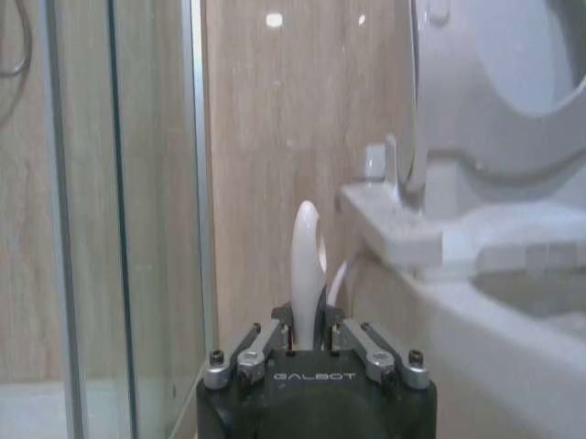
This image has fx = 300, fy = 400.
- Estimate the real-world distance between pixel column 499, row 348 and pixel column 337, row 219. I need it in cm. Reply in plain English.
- A string stretched from pixel column 499, row 348 to pixel column 337, row 219 would measure 52.0 centimeters.
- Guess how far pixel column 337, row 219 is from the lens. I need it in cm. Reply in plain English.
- Looking through the camera, pixel column 337, row 219 is about 80.0 centimeters away.
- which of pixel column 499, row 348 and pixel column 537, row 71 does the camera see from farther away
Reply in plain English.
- As for pixel column 499, row 348 and pixel column 537, row 71, the farther away is pixel column 537, row 71.
